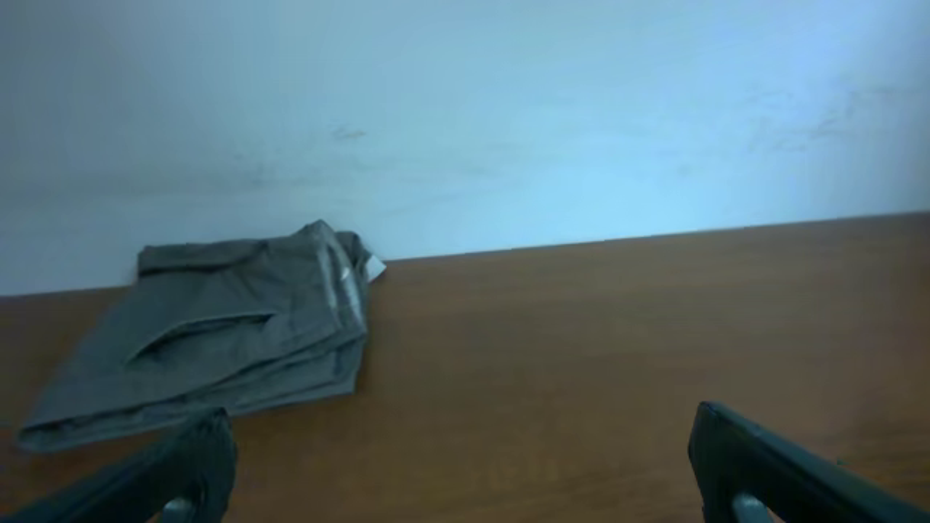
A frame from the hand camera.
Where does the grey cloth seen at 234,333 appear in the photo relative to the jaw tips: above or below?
The grey cloth seen at 234,333 appears above the jaw tips in the photo.
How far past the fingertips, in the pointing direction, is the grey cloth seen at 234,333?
27.9 centimeters or so.
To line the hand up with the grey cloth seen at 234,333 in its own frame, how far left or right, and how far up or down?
Go 20.7 centimeters left and 17.0 centimeters down.
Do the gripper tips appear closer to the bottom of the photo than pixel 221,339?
Yes.
